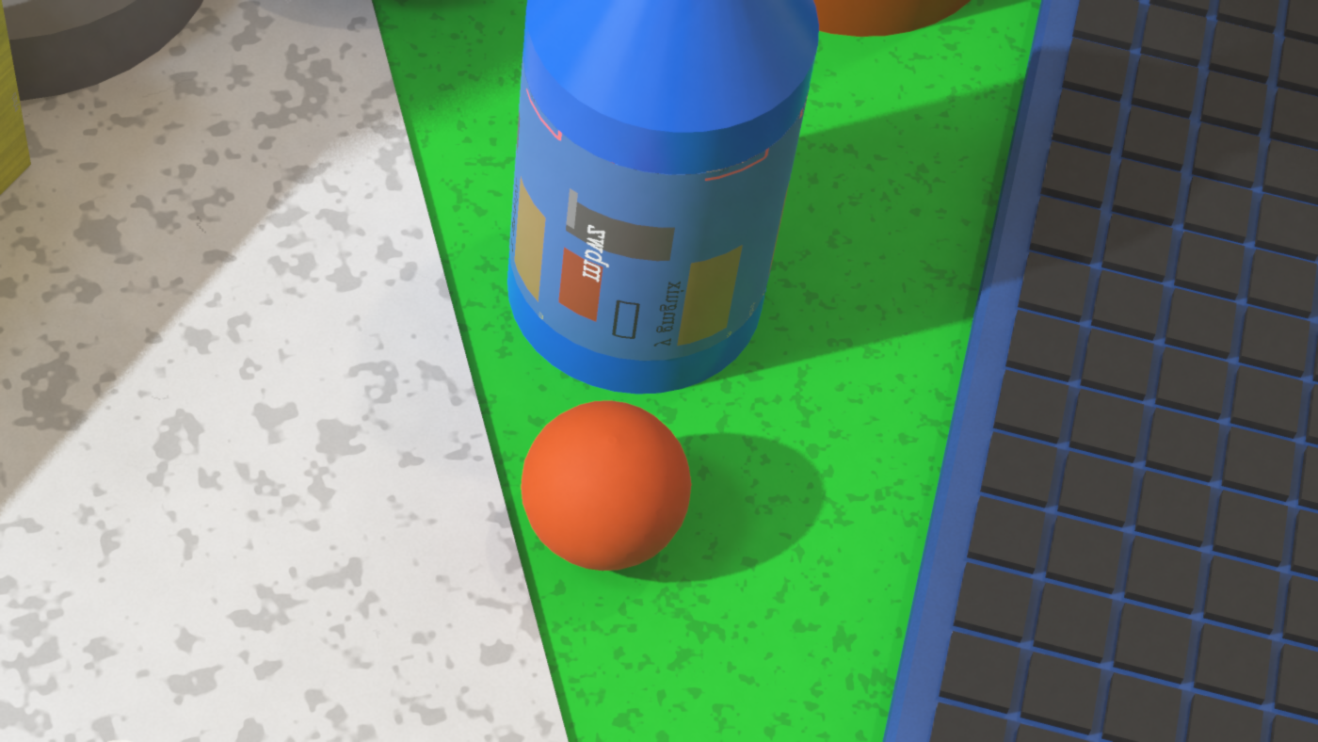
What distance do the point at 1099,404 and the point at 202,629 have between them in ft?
0.73

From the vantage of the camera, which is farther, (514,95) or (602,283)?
(514,95)

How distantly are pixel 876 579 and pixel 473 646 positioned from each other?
3.90 inches

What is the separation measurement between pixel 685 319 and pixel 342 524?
9.5 centimetres

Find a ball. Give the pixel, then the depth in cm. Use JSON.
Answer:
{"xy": [605, 485], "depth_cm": 58.3}

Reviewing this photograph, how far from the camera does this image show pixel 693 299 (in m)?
0.61

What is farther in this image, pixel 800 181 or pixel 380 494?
pixel 800 181

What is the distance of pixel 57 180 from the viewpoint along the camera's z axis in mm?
660

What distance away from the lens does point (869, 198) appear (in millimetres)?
684

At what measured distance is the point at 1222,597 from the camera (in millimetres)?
605

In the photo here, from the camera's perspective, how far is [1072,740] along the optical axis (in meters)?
0.58

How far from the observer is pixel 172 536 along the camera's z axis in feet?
1.99

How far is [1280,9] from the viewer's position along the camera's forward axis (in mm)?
717

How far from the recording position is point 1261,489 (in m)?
0.62

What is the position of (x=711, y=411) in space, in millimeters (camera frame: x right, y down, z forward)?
(13, 10, 641)

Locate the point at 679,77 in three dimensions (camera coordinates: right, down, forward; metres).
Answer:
(0.004, -0.063, 0.553)

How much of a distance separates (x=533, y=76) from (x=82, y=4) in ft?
0.50

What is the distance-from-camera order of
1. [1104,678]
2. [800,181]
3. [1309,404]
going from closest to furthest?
[1104,678] → [1309,404] → [800,181]
